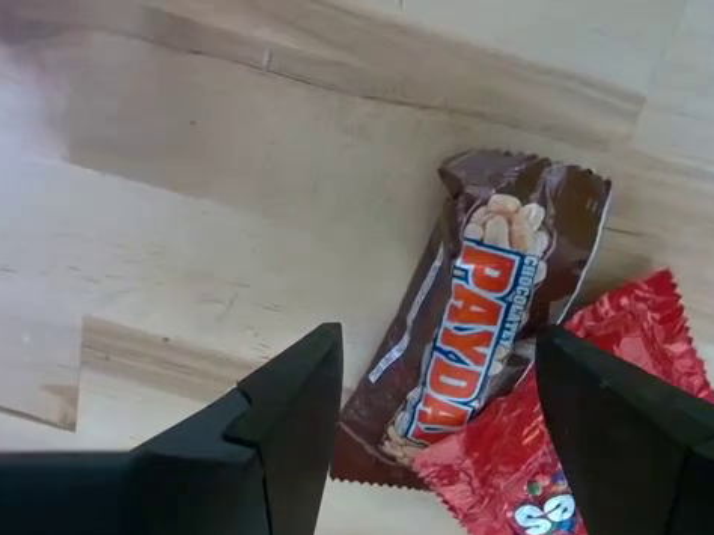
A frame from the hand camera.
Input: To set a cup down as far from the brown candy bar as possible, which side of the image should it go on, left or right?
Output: left
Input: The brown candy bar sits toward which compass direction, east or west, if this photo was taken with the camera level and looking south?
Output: west
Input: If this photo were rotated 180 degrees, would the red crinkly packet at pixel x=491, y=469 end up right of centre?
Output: no
